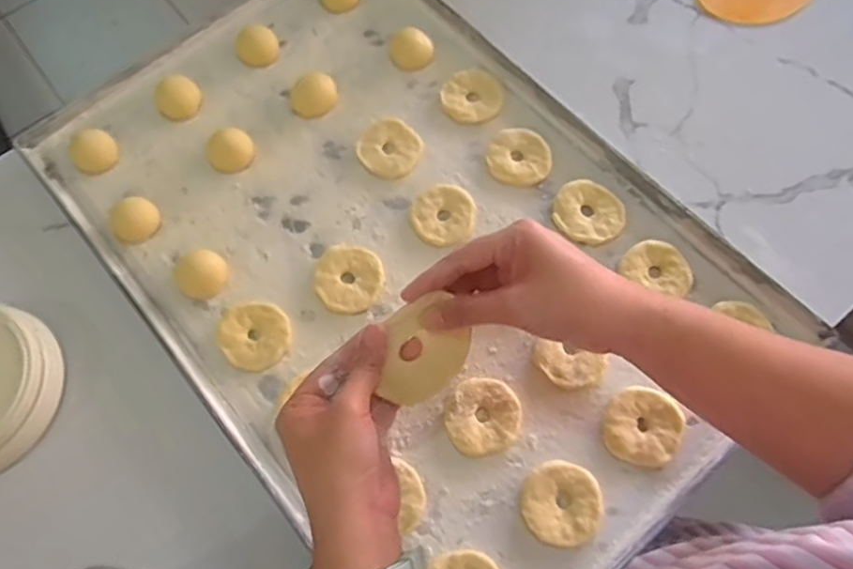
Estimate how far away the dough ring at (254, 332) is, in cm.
52.3
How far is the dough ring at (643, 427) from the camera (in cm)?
48.5
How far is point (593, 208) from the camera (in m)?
0.546
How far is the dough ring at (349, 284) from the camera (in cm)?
53.9
